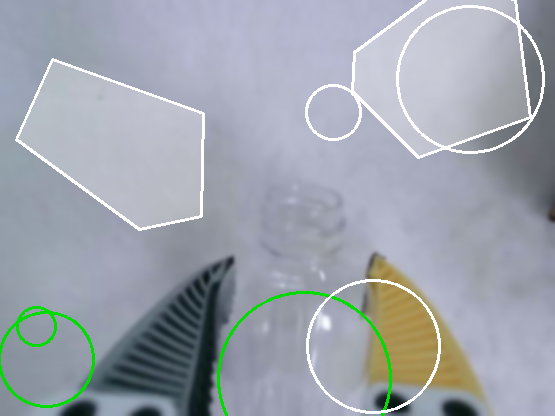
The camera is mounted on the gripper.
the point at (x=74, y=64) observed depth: 168 millimetres
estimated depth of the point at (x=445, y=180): 165 millimetres
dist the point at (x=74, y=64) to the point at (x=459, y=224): 177 millimetres
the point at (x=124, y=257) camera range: 172 millimetres
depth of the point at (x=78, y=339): 174 millimetres
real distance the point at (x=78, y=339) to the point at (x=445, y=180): 174 millimetres
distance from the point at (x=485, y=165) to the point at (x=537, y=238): 38 millimetres
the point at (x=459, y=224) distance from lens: 165 millimetres
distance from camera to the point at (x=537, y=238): 165 millimetres
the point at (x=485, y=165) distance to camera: 164 millimetres
